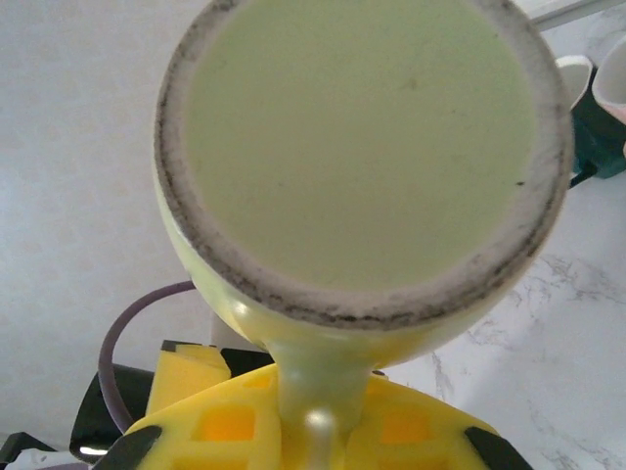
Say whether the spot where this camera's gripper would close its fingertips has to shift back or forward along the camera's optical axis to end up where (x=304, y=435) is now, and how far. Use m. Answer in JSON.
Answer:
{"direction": "back", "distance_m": 0.030}

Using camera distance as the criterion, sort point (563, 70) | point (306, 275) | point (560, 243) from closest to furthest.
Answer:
1. point (306, 275)
2. point (563, 70)
3. point (560, 243)

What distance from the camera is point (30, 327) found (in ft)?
2.01

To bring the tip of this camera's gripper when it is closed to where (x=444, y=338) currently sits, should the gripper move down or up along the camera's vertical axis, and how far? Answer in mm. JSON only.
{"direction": "up", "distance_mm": 22}

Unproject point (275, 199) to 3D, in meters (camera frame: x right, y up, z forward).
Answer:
(-0.005, 0.005, 0.047)

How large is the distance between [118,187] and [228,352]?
18.71 inches

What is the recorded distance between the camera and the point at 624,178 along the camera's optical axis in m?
0.37

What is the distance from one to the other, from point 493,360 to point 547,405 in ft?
0.24

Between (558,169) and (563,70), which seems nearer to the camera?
(558,169)

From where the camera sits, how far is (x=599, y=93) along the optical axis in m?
0.30

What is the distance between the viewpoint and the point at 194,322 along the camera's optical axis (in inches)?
26.26

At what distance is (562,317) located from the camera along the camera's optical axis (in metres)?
0.37

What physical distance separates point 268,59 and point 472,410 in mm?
450

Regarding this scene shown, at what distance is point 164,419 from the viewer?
6.5 centimetres

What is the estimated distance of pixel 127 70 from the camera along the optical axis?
21.53 inches

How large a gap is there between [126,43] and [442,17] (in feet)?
2.00

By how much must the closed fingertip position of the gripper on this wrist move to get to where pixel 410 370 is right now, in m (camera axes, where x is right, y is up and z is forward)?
(0.132, -0.143, 0.428)

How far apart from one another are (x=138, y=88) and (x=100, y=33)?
8.2 centimetres

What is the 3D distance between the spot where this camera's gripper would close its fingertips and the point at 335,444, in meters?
0.03

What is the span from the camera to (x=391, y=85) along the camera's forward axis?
0.168 ft

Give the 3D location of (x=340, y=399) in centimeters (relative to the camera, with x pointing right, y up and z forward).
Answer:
(0.4, -2.6, 6.1)

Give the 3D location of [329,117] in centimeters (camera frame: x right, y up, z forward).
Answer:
(0.2, 1.6, 5.0)

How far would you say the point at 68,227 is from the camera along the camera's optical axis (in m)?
0.58

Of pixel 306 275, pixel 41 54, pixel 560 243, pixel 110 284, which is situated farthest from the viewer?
pixel 110 284

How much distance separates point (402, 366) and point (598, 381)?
0.25 metres

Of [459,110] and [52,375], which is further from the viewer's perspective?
[52,375]
